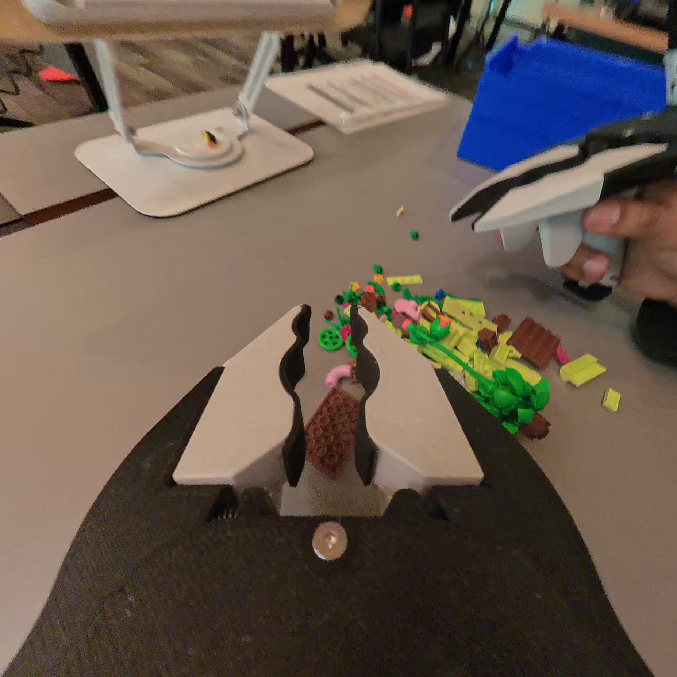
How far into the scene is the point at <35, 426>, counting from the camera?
164 mm
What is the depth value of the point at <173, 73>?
2268 mm
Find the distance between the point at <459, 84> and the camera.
2718 mm
